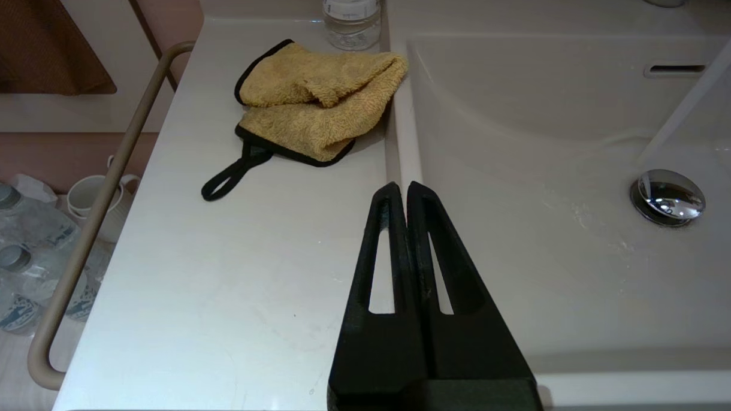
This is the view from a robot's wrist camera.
Query: does pixel 604,170 sit further than 70 centimetres away from the lens
Yes or no?
Result: no
Query: Report the depth value at pixel 630,199.
Result: about 40.9 centimetres
Query: How distant is pixel 175,155 from pixel 19,97?
Result: about 58.1 centimetres
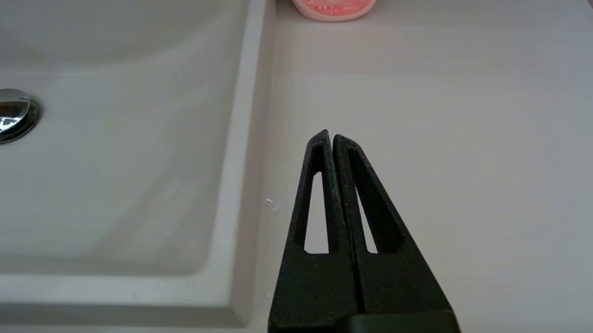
Query: does pixel 180,65 sit further than 100 centimetres away from the lens
Yes or no?
Result: no
Query: Report the depth value at pixel 191,207.
Result: about 30.7 centimetres
Query: How distant is pixel 5,229 from pixel 26,7?
Result: about 24.4 centimetres
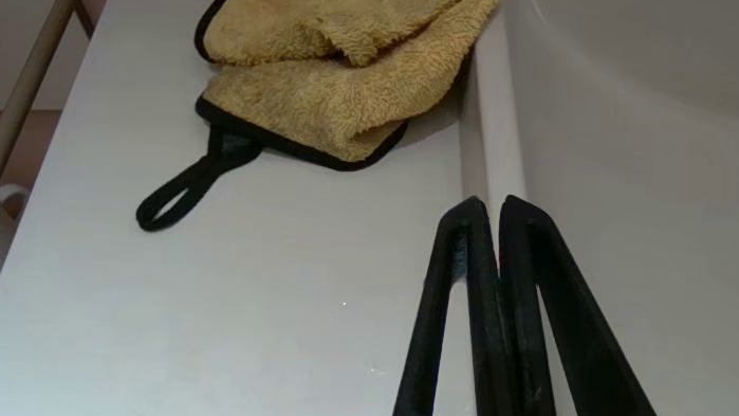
Query: does pixel 685,72 sit further than 26 centimetres away from the lens
Yes or no?
Result: yes
Query: Report the depth value at pixel 77,320.
Result: about 30.7 centimetres
Query: How distant is pixel 141,327 from pixel 77,320?
Result: about 2.9 centimetres
